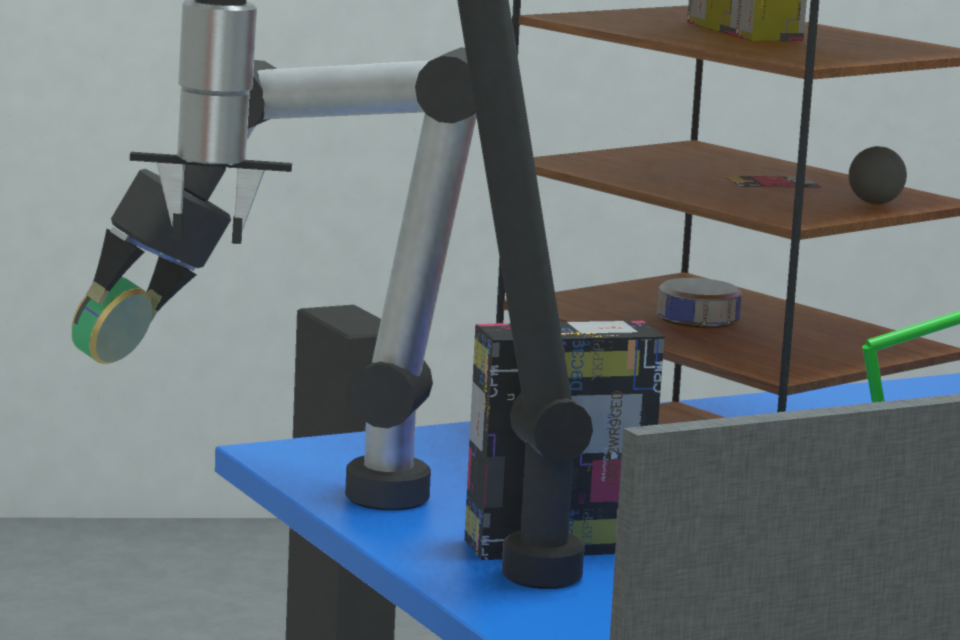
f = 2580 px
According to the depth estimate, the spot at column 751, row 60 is 7.9 ft from the camera.
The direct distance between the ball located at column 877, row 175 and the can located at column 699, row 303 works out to 0.8 ft.
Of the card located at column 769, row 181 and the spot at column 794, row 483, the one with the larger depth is the card located at column 769, row 181.
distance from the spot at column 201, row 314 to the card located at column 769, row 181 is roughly 9.1 ft
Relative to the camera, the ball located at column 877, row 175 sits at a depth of 8.2 ft.
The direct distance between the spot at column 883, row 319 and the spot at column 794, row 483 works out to 11.6 ft.
